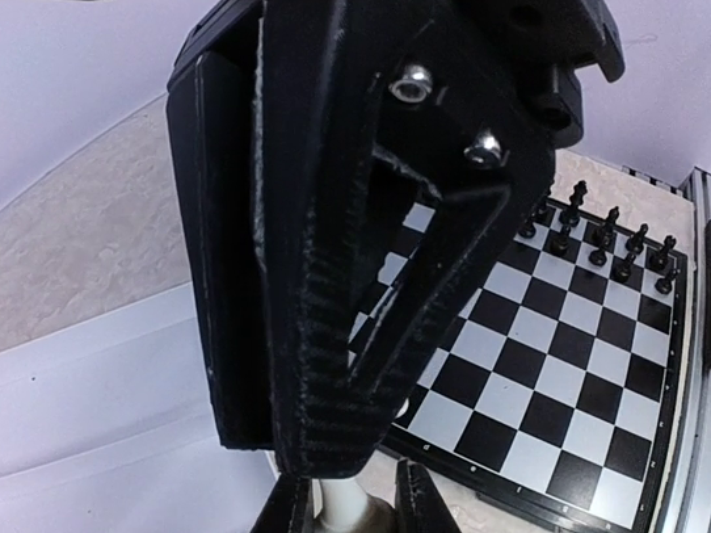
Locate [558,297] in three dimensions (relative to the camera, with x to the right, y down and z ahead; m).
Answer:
(0.157, 0.024, 0.336)

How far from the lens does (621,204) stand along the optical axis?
43.6cm

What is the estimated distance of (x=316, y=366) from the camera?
66mm

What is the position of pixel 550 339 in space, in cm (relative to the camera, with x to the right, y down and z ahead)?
(14.0, 5.3, 31.0)

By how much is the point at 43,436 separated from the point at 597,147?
2.237 feet

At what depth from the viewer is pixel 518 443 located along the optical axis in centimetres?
26.1

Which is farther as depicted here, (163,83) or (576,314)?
(163,83)

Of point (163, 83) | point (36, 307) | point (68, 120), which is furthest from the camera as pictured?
point (163, 83)

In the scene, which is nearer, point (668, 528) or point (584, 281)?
point (668, 528)

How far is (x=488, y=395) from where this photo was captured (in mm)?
284

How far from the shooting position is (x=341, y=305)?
66 millimetres

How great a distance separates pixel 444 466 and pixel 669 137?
0.501 metres

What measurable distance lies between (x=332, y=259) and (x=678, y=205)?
1.735 ft

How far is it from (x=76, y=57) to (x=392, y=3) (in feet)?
2.010

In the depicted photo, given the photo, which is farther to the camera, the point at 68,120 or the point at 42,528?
the point at 68,120

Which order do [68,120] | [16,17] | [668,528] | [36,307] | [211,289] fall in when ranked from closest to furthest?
[211,289]
[668,528]
[36,307]
[16,17]
[68,120]

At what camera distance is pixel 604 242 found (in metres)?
0.368

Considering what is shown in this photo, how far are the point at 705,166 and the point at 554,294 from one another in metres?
0.363

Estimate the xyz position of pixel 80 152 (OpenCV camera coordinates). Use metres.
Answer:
(-0.356, -0.146, 0.516)

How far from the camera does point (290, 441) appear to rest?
2.67 inches

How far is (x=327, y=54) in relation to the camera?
0.055m

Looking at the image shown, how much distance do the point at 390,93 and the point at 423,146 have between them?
14 mm

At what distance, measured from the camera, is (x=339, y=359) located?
0.068 m
